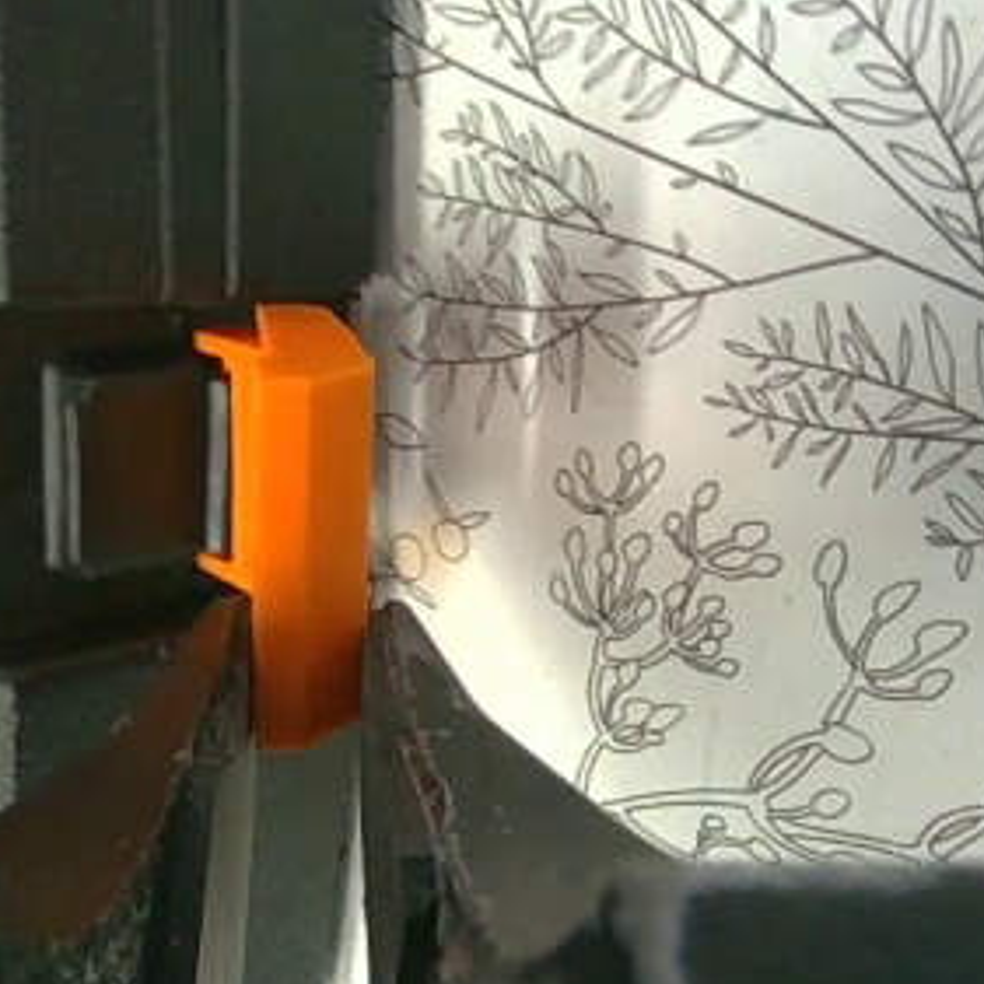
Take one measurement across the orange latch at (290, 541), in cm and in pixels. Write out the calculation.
Real size: about 4.8 cm
Edges: (283, 305), (297, 746)
Size in pixels = sqrt((297 - 283)^2 + (746 - 305)^2) = 441 px
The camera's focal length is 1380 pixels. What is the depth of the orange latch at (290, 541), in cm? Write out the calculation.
Depth = focal length * real size / size in pixels = 1380 * 4.8 / 441 = 15.0 cm
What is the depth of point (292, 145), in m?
0.156
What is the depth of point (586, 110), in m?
0.160
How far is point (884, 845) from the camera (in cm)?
14.4
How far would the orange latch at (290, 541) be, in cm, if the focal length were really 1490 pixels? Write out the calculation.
Depth = focal length * real size / size in pixels = 1490 * 4.8 / 441 = 16.2 cm
